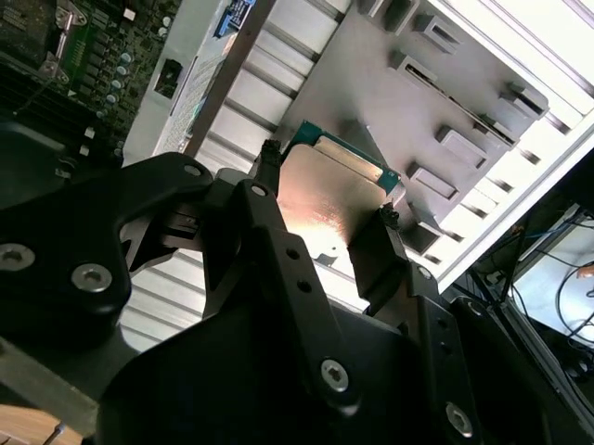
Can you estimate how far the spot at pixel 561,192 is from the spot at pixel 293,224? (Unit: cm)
Close to 130.0 centimeters.
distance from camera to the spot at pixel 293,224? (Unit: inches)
About 5.9 inches from the camera.
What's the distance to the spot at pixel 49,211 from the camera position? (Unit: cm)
It's 7.1 centimeters away.
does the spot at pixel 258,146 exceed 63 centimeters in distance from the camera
no
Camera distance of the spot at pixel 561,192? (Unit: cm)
That's 114.1 centimeters.
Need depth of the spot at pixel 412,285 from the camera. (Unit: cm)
About 10.8 centimeters from the camera.
